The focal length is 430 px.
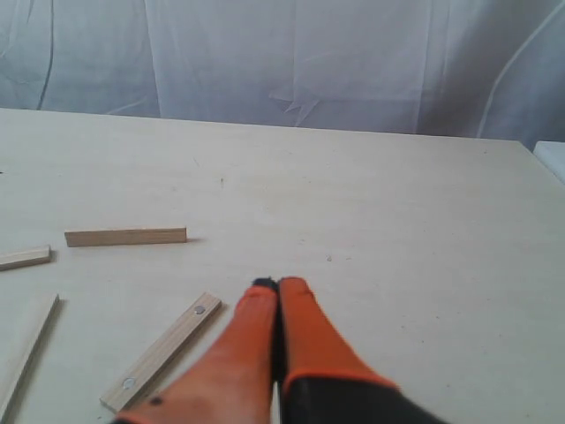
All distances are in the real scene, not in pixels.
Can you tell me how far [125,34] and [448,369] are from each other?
70.7 centimetres

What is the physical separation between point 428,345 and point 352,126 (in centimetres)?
54.3

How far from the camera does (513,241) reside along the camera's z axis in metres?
0.458

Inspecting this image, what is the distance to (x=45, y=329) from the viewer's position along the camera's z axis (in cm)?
33.3

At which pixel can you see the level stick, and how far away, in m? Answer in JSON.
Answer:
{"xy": [126, 235], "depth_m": 0.419}

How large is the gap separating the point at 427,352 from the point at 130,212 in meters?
0.319

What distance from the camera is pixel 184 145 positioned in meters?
0.610

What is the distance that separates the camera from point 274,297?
0.336 ft

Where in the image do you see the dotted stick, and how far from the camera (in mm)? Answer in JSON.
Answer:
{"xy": [161, 352], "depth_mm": 317}

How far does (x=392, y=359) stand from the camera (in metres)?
0.325

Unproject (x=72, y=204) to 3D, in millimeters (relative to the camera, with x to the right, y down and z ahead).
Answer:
(-225, 11, 474)

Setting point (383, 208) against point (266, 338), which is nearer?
point (266, 338)

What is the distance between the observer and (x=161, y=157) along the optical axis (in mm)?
576

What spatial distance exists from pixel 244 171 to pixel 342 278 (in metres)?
0.216

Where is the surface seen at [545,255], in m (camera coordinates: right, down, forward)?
(0.264, 0.062, 0.440)

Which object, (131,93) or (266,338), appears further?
(131,93)

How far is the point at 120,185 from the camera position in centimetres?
51.1

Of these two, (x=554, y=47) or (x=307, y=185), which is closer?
(x=307, y=185)

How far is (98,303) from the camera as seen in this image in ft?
1.172
